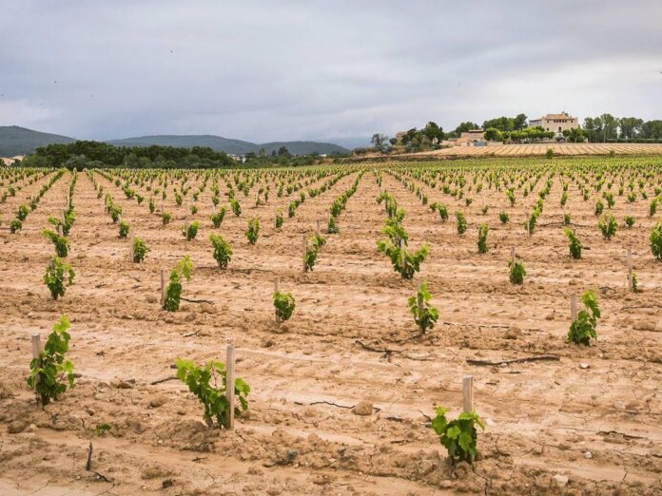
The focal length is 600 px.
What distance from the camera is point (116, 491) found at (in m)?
5.14

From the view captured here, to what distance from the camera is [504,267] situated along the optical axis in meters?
13.4

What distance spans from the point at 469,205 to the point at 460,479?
23423 millimetres

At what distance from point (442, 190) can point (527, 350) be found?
28.1 meters

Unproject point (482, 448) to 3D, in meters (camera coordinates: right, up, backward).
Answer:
(1.44, -1.89, -5.64)

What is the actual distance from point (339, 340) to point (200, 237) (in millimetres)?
11557

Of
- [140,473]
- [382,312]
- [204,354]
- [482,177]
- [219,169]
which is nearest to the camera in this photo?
[140,473]

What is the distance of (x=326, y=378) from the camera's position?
7.39 m

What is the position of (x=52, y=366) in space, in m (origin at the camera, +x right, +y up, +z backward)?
(-3.01, -1.28, -6.61)

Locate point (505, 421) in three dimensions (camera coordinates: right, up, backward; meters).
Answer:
(1.81, -1.80, -6.17)

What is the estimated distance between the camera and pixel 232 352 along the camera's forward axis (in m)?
6.03

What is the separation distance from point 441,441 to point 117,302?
7.55m

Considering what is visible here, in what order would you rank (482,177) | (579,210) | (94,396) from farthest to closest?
(482,177), (579,210), (94,396)

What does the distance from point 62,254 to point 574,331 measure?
12.2 m

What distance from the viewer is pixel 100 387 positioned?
722 cm

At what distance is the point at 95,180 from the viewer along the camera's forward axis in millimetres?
52500

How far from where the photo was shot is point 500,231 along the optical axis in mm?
19152

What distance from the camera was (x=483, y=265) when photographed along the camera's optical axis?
13742 millimetres

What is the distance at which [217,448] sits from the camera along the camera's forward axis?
577cm

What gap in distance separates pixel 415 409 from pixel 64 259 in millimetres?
11459

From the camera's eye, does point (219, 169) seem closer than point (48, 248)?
No

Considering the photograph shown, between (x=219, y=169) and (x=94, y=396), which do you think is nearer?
(x=94, y=396)

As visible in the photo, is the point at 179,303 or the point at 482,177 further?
the point at 482,177
